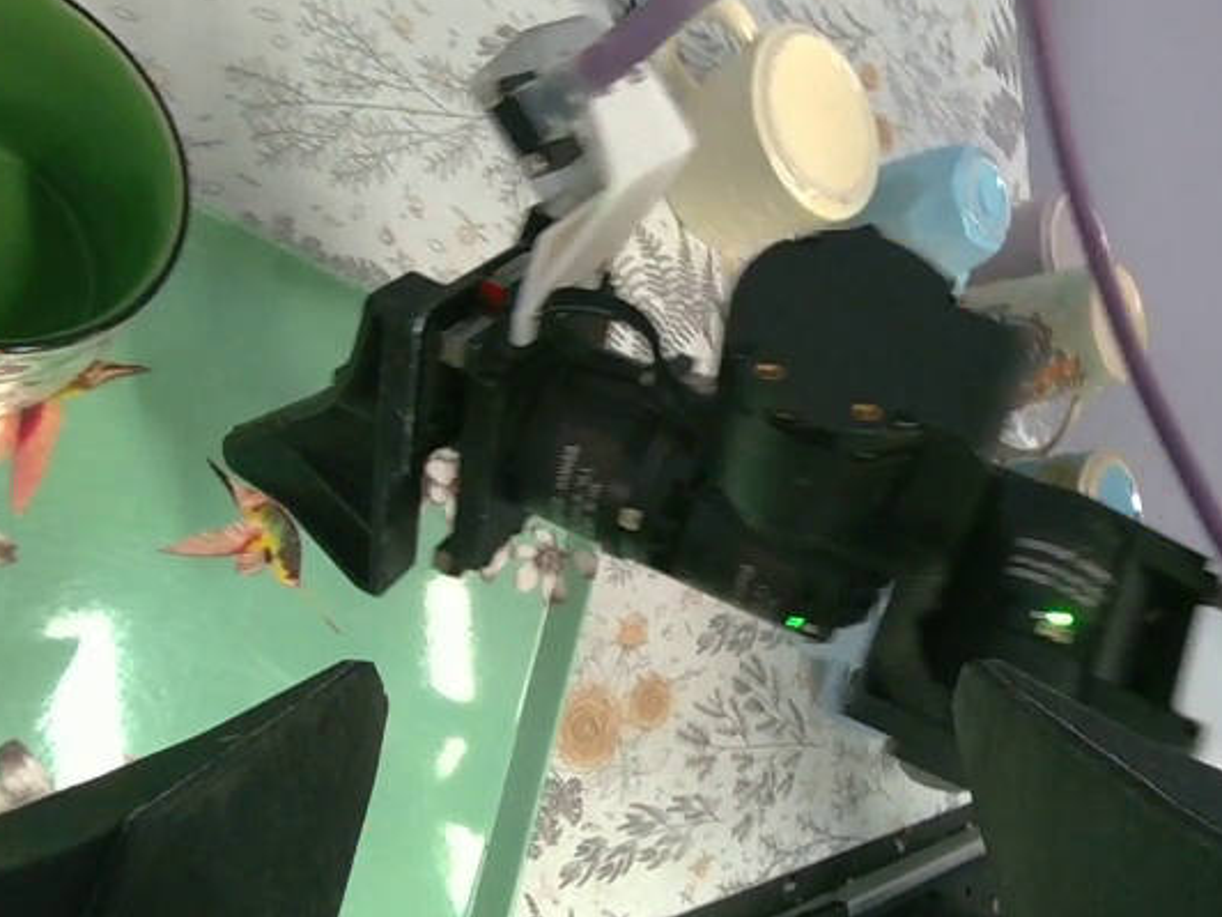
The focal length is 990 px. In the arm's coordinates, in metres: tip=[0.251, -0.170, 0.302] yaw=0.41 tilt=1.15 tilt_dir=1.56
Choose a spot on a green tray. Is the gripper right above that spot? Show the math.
Green tray: pixel (171, 649)
Spot straight below the gripper: (157, 655)
Gap right in the image ≈ 0.005 m
Gap up in the image ≈ 0.002 m
Image right, in the arm's axes = (cos(yaw), sin(yaw)) = (cos(0.41), sin(0.41)) = (0.917, 0.399)
Image up, in the arm's axes = (-sin(yaw), cos(yaw)) = (-0.399, 0.917)
Move = gap right × image right + gap up × image up = 0.005 × (0.917, 0.399) + 0.002 × (-0.399, 0.917) = (0.004, 0.004) m
New position = tip + move = (0.251, -0.170) + (0.004, 0.004) = (0.255, -0.166) m
Distance to move = √(0.004² + 0.004²) = 0.006 m
Lined up (within 0.02 m)? 0.006 < 0.02, so yes
